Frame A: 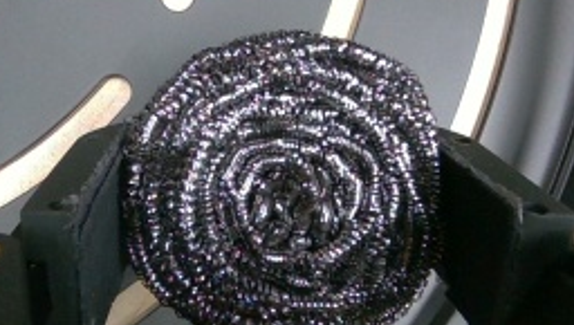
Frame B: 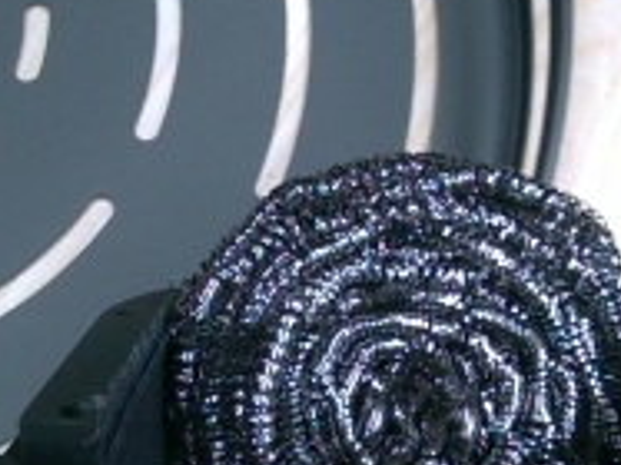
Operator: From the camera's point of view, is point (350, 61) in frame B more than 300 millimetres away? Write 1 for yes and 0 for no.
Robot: 0
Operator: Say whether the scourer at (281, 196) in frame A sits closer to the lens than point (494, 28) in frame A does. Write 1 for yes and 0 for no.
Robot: 1
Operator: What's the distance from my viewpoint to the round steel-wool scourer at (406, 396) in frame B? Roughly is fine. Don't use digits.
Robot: Seventy-nine millimetres.
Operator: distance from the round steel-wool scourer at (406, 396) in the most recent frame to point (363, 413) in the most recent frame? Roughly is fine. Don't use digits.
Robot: Five millimetres.
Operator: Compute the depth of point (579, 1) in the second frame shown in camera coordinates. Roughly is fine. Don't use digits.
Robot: Two hundred forty-two millimetres.
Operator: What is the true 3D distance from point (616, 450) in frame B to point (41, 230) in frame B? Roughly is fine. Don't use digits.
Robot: One hundred seventy-six millimetres.
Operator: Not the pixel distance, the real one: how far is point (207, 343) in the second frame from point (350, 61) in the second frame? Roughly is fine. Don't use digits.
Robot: One hundred sixty-two millimetres.
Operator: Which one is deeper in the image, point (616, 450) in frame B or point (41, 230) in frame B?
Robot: Point (41, 230) in frame B.
